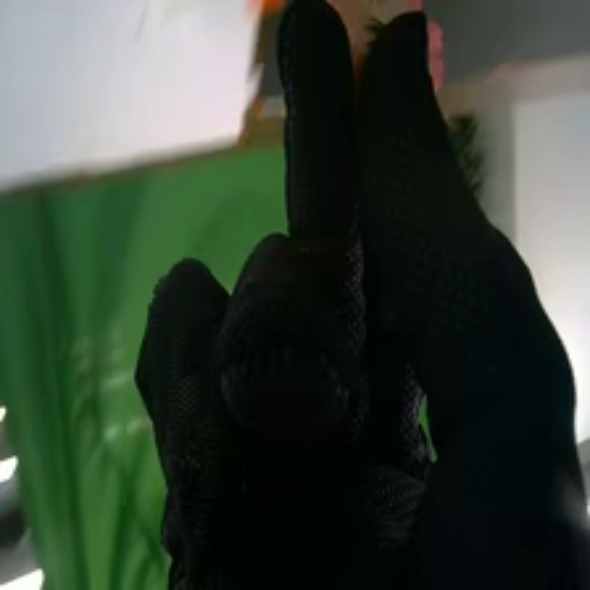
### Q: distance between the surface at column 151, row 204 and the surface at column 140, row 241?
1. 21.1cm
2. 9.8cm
2

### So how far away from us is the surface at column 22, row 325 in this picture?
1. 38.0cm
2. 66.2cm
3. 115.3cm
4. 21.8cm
3

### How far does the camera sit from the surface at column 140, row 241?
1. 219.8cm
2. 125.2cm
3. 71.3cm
2

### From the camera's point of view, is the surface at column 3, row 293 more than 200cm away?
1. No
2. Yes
1

